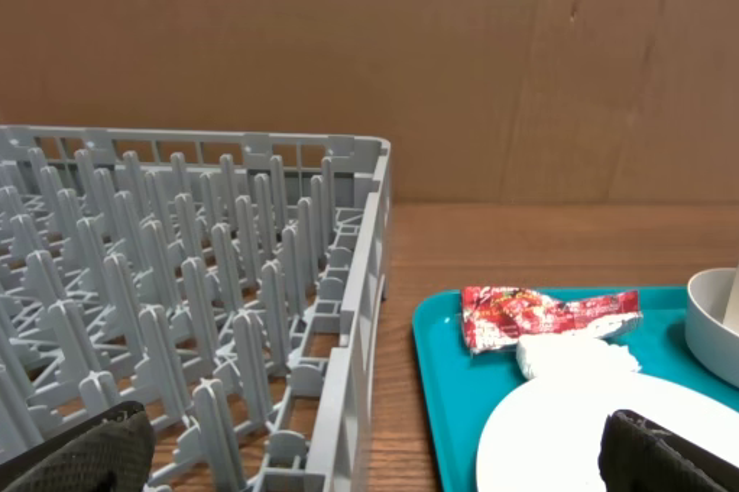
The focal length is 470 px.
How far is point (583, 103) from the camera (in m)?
0.557
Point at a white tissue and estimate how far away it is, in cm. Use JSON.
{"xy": [548, 353], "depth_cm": 31.5}
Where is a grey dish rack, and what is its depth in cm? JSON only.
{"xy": [86, 232], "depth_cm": 35.1}
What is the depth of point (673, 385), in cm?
30.0
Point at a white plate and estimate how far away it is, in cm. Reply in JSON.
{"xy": [540, 482], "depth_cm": 25.6}
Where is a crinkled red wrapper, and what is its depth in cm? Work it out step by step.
Position in the image: (508, 313)
Edge pixels: (463, 319), (639, 319)
Apparent size = 639 - 463 = 176 px
True size ~ 13.1 cm
Distance = focal length * true size / apparent size = 470 * 13.1 / 176 = 35.0 cm
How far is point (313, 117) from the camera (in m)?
0.563
